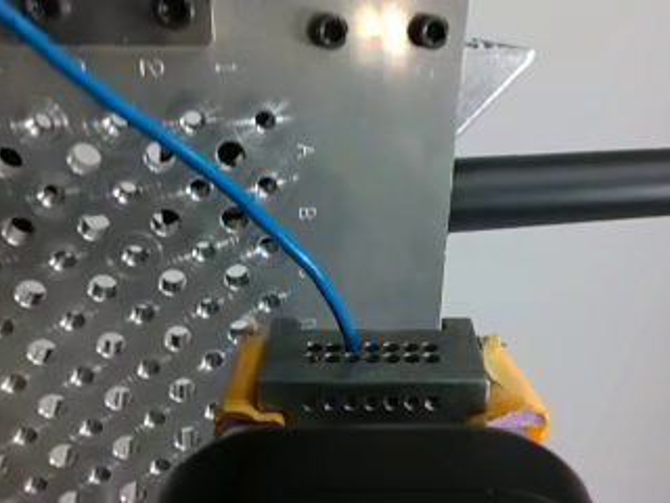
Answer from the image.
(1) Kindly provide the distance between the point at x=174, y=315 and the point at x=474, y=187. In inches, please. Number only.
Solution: 4.8
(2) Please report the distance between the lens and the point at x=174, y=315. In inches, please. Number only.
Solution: 8.0
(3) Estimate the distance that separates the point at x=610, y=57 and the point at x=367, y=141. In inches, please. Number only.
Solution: 5.3
